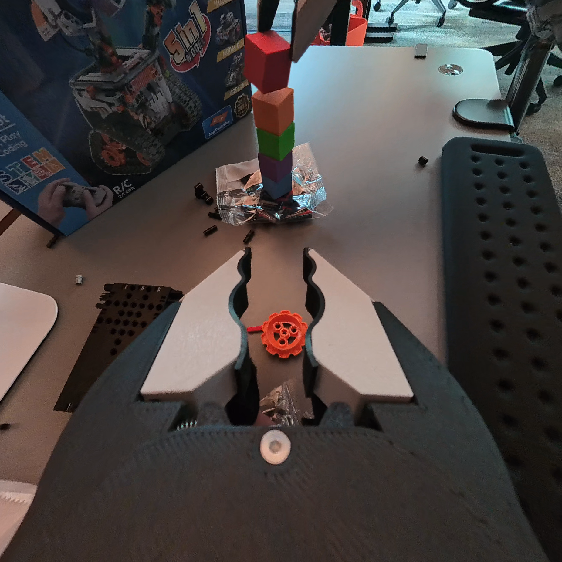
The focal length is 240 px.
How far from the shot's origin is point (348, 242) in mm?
255

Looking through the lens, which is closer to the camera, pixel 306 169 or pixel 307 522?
pixel 307 522

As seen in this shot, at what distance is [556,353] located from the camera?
0.18 metres

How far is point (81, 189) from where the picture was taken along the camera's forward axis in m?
0.26

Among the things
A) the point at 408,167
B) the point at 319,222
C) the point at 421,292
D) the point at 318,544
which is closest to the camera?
the point at 318,544

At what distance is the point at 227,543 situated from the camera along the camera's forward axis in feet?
0.13

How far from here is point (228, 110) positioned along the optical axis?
340 millimetres

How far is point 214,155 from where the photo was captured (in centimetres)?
33.5

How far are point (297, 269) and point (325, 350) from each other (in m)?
0.17

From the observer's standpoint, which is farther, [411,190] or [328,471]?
[411,190]

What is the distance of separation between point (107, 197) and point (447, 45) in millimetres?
2721

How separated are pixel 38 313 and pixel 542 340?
0.43 meters

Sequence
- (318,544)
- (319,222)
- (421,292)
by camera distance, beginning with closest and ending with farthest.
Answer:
1. (318,544)
2. (421,292)
3. (319,222)

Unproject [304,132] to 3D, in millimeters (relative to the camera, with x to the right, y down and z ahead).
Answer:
(33, -213, 344)

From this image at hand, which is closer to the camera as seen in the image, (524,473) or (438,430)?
(438,430)

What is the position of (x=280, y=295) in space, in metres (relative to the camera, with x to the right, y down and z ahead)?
(0.000, 0.013, 0.233)

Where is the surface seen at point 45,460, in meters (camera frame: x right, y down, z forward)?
(-0.178, 0.134, 0.184)

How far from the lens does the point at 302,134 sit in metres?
0.34

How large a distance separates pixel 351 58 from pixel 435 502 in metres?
0.59

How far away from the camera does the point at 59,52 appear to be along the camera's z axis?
7.45 inches

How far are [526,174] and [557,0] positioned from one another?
5.32 inches

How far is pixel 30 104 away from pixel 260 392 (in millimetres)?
302

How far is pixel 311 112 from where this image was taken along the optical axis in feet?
1.20
